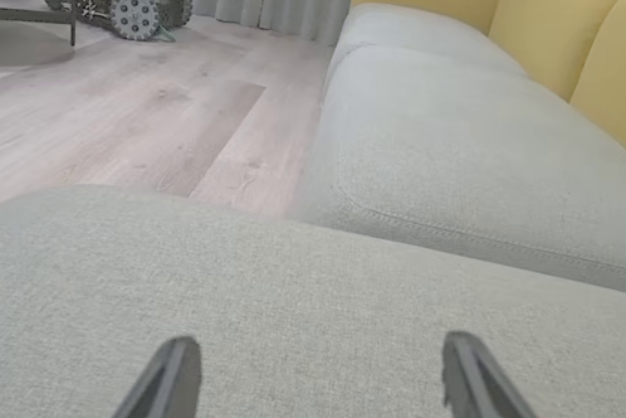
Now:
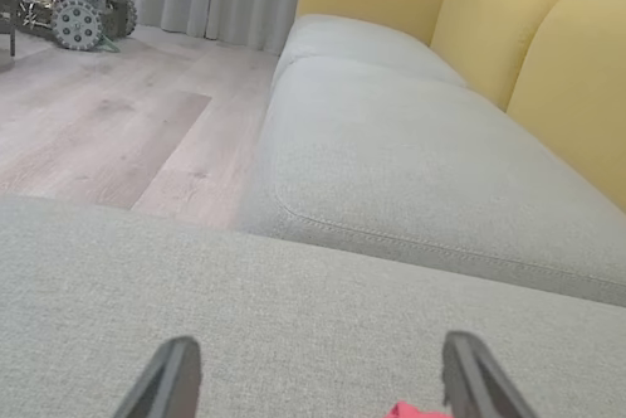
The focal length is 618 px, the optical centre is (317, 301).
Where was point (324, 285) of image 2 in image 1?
[400, 280]
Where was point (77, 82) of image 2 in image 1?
[134, 71]
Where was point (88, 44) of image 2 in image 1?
[145, 34]
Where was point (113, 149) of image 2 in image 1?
[170, 138]
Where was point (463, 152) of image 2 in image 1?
[530, 146]
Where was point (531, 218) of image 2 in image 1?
[604, 215]
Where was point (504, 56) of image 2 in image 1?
[568, 46]
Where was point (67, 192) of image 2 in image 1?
[125, 180]
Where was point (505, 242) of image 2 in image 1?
[578, 239]
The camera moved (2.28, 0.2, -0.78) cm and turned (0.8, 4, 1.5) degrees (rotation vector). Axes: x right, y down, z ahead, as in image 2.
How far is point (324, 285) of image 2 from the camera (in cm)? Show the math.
Match in image 1: (400, 280)
Lens distortion: small
Without the rotation = (400, 280) rotated by (-0.8, -4, -1.5) degrees = (356, 287)
Shift in x = 356 - 324 = 32 px
Pixels from centre = 356 - 317 = 39 px
Depth = (focal length · move right - pixels from centre · move ahead) / shift = (618 · 2.28 - 39 · (-0.78)) / 32 = (1409.04 - (-30.42)) / 32 = 1439.46 / 32 = 45.0 cm
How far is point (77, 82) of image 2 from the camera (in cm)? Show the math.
Match in image 1: (134, 71)
Lens distortion: small
Without the rotation = (134, 71) rotated by (-0.8, -4, -1.5) degrees = (81, 81)
Shift in x = 81 - 77 = 4 px, too small to triangulate
Depth ≈ 214.8 cm
